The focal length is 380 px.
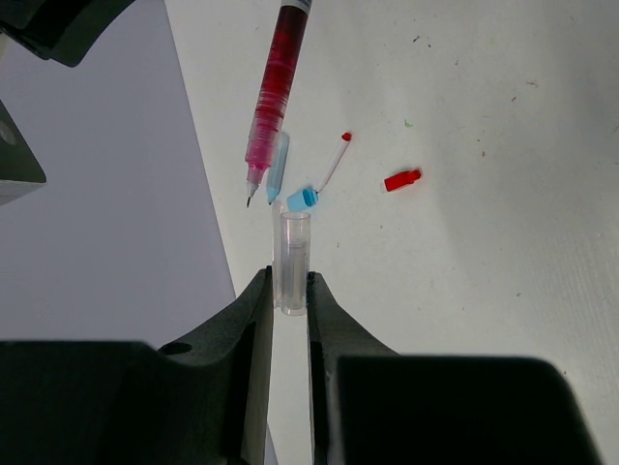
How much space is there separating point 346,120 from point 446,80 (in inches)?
4.77

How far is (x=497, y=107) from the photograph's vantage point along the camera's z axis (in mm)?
269

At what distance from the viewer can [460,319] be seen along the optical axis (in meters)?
0.325

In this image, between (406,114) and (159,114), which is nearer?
(406,114)

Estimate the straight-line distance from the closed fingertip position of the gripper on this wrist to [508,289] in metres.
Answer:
0.210

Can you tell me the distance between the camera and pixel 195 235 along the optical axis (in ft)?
2.312

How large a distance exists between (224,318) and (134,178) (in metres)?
0.653

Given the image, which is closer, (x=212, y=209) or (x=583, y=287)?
(x=583, y=287)

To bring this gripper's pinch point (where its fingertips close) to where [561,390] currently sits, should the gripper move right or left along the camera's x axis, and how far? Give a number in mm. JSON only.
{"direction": "right", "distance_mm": 28}

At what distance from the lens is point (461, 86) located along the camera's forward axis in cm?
28.8

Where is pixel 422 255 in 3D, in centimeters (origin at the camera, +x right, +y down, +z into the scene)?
(10.5, 1.9, 34.7)

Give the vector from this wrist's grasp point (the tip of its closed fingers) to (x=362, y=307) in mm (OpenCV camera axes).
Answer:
(67, 64, 278)

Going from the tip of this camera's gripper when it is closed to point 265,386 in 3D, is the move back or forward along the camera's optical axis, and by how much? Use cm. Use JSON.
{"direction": "back", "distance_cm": 3.8}

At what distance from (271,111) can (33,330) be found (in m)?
0.599

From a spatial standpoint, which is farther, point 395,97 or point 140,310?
point 140,310

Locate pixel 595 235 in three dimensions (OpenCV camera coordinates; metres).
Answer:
(0.180, 0.001, 0.235)

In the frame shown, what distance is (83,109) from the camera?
25.59 inches

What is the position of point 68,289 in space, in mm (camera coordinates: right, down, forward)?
(-369, 83, 577)

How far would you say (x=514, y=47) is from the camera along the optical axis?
25.4cm

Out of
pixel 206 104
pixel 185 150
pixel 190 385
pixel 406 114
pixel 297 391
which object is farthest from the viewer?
pixel 185 150

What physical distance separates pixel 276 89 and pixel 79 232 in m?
0.602

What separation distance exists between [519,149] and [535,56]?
0.195ft

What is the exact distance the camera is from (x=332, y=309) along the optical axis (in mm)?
103

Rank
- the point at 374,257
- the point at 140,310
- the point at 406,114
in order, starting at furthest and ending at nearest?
the point at 140,310, the point at 374,257, the point at 406,114

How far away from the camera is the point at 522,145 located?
0.852ft

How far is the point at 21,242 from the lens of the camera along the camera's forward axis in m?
0.559

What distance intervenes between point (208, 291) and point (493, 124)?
55.8 centimetres
